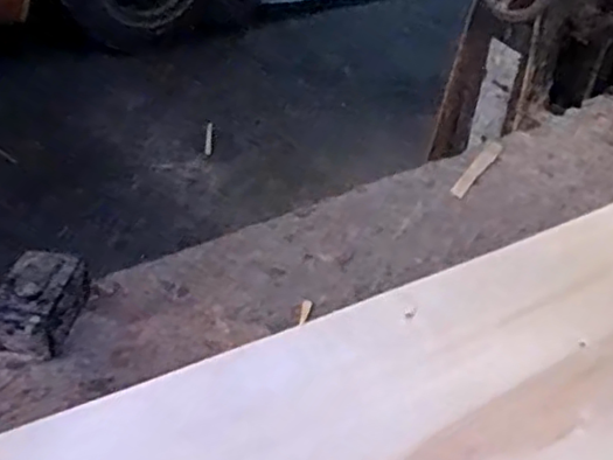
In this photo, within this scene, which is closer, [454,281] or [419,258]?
[454,281]

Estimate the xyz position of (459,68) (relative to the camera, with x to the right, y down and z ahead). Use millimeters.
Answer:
(289, -306, 1388)

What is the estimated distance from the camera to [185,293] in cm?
88.1

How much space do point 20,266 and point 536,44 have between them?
0.848 metres

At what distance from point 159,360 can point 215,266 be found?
0.140 m

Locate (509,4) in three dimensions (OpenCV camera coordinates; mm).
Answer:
(320, -356, 1153)

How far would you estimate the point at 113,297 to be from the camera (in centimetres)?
87.4

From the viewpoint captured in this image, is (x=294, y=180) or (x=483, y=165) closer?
(x=483, y=165)

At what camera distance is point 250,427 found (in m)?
0.657

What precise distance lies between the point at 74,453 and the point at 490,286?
1.481 ft

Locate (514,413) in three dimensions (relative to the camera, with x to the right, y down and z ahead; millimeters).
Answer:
(190, 168, 667)

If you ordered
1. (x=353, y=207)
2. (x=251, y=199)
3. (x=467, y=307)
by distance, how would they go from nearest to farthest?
(x=467, y=307) → (x=353, y=207) → (x=251, y=199)

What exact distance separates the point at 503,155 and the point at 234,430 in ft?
2.116

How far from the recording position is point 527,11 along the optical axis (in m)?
1.148

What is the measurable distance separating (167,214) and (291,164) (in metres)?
0.460

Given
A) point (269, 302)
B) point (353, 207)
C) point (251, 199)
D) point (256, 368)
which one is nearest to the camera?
point (256, 368)

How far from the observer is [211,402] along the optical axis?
67.1 centimetres

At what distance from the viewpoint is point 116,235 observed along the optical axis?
2152 mm

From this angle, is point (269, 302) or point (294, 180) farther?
point (294, 180)

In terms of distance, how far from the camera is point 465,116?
1455 millimetres

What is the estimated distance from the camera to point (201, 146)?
240.8cm

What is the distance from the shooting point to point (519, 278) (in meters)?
0.815

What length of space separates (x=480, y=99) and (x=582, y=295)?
63.6cm
